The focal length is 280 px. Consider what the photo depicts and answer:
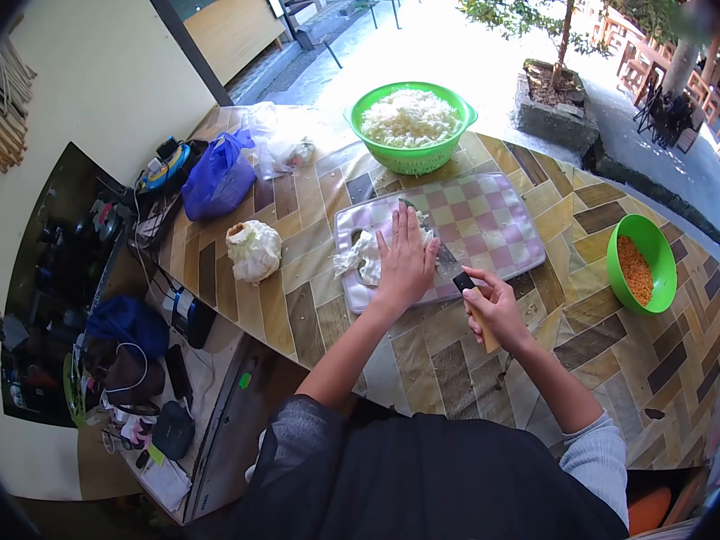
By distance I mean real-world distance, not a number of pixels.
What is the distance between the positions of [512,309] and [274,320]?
0.392m

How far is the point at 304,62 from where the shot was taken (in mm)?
4512

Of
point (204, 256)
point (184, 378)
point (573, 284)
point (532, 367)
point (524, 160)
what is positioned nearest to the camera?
point (532, 367)

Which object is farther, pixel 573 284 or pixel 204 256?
pixel 204 256

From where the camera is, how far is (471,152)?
1.747 feet

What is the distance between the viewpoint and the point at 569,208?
442mm

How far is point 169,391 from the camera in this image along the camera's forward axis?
2.175 ft

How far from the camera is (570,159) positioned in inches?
62.89

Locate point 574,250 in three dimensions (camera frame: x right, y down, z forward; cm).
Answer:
(40.8, -3.4, 41.1)

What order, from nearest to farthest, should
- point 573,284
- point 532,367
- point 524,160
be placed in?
point 532,367, point 573,284, point 524,160

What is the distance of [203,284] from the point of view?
55.1cm

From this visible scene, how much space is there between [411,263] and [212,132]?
0.845 m

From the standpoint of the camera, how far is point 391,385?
40.5cm

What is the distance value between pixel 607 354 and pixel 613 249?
190mm

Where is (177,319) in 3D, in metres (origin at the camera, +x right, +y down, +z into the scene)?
(-0.530, 0.146, 0.670)

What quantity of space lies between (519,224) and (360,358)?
14.08 inches

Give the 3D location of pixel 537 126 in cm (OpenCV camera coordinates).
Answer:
(137.8, -111.2, 161.5)

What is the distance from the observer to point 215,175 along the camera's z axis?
1.594 ft

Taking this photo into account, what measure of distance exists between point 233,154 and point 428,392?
1.827 ft

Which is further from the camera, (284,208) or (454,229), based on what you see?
(284,208)

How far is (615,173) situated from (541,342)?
8.027 feet

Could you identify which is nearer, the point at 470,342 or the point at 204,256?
the point at 470,342

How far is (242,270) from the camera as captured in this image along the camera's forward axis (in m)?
0.473
